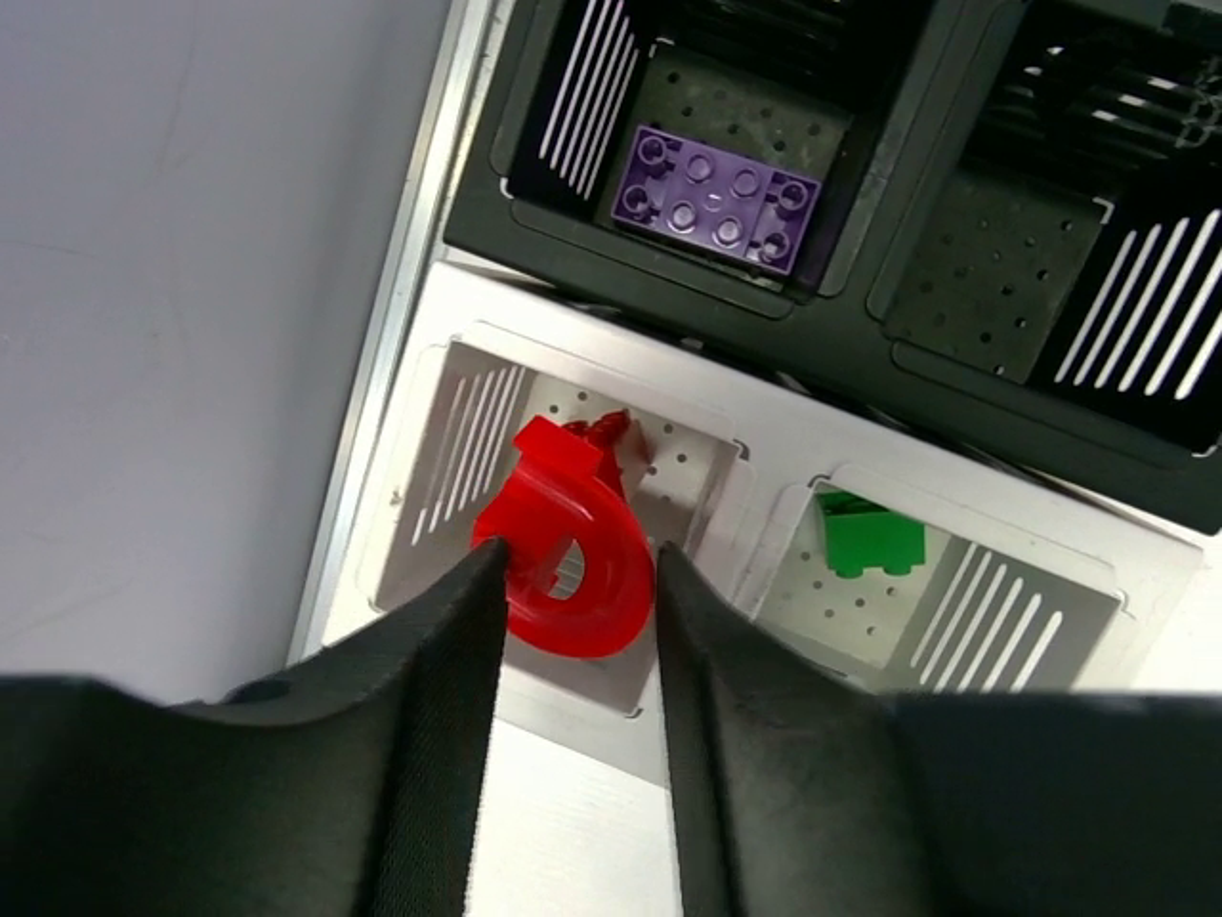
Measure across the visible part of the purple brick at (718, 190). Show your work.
Real size ≈ 3.1 cm
Opposite edges: (700, 247), (730, 154)
Size in the image = √((730 − 700)² + (247 − 154)²) = 98 px
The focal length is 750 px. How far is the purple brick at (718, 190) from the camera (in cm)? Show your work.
Distance from the camera = focal length × real size ÷ size in the image = 750 × 3.1 ÷ 98 = 23.7 cm
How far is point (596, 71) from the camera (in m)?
0.205
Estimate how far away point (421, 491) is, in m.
0.200
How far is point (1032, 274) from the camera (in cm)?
25.6
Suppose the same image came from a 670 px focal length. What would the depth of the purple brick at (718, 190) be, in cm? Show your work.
Distance from the camera = focal length × real size ÷ size in the image = 670 × 3.1 ÷ 98 = 21.2 cm
